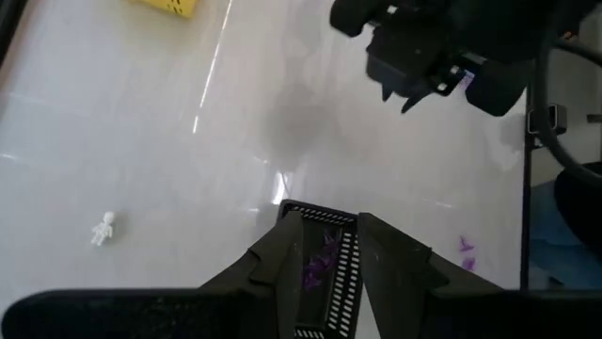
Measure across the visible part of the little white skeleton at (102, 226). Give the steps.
Physical span ≈ 3.3 cm
Edge pixels: (100, 245), (104, 213)
Span in pixels = √((104 - 100)² + (245 - 213)²) = 32 px
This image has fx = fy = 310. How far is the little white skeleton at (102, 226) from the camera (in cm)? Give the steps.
Depth = focal length × physical span / span in pixels = 310 × 3.3 / 32 = 32.0 cm
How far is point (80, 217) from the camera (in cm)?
31.8
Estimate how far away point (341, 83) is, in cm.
42.9
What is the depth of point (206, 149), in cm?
36.4
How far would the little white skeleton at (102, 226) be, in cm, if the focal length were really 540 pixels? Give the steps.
Depth = focal length × physical span / span in pixels = 540 × 3.3 / 32 = 55.7 cm
